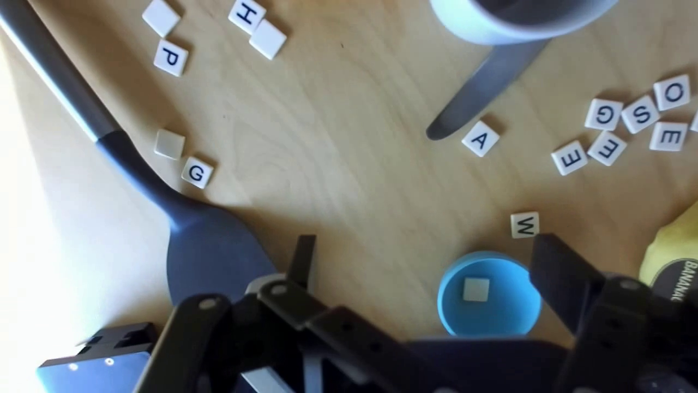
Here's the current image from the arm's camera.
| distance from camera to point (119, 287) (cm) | 34.1 |
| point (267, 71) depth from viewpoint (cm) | 27.5 |
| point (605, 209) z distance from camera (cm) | 28.2 |
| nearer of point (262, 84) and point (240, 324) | point (240, 324) |
